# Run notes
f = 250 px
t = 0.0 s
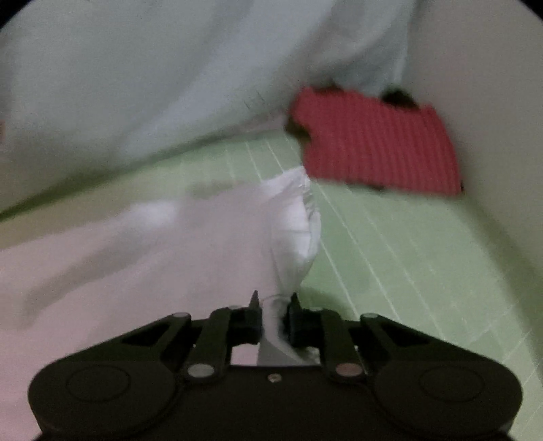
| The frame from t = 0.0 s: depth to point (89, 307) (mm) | 198 |
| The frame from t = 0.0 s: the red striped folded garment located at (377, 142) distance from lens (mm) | 352 |
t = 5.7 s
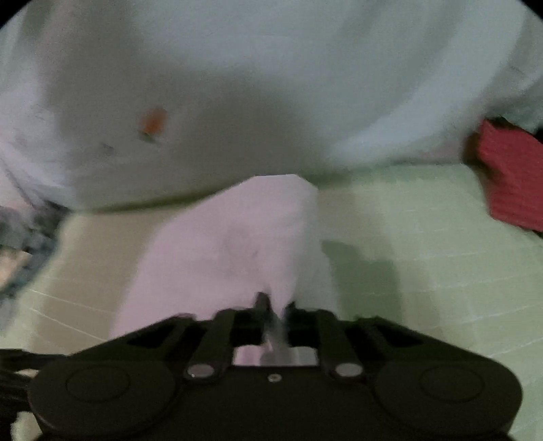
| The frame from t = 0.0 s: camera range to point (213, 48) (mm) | 278 |
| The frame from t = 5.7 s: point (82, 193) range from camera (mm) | 432 |
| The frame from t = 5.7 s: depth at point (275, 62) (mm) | 246 |
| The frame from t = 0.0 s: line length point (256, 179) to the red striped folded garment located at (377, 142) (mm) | 197 |
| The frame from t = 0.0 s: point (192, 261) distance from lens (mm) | 230 |
